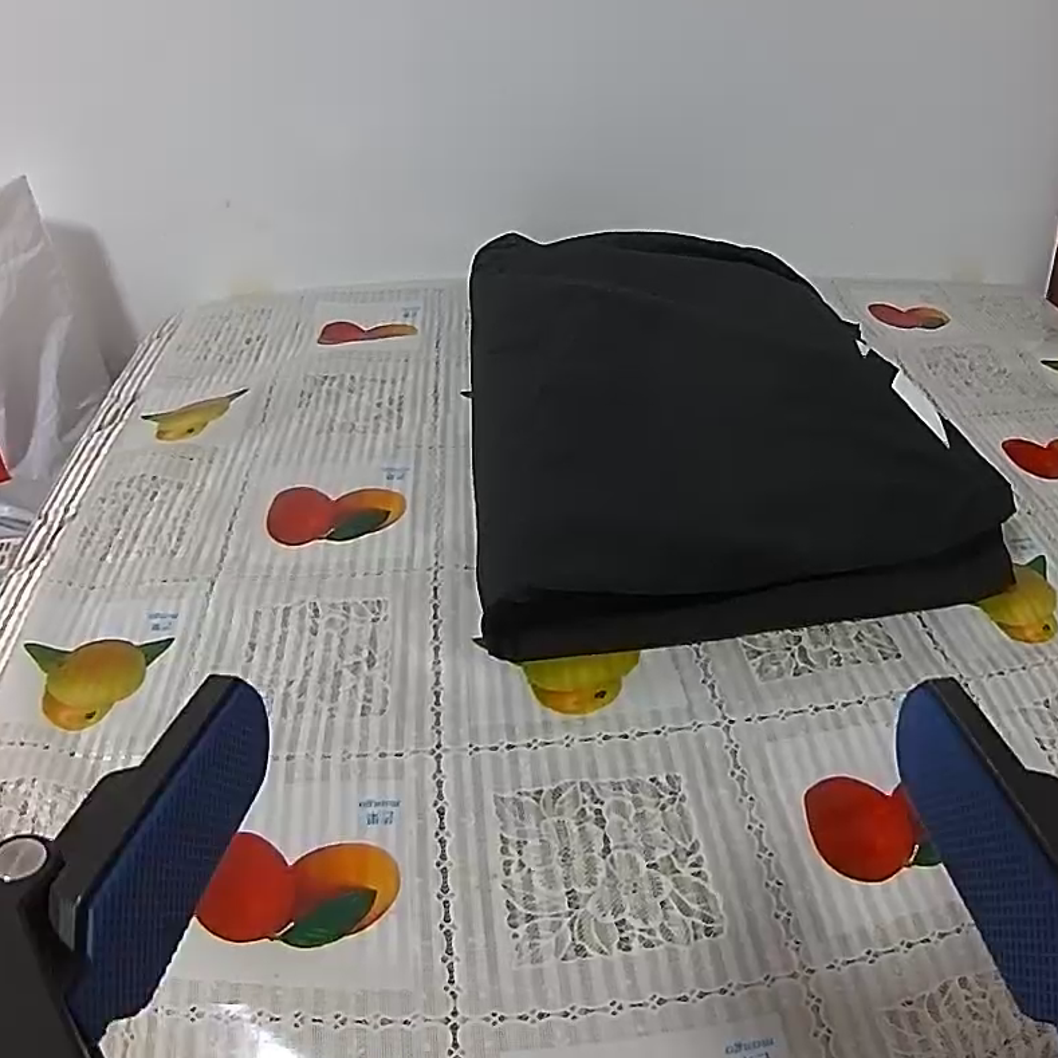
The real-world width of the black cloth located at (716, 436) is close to 27.4 cm.
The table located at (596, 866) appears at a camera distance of 28.8 cm.
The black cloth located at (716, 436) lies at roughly 43.0 cm from the camera.
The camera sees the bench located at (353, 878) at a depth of 27.9 cm.
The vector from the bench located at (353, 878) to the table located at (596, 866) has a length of 9.3 cm.
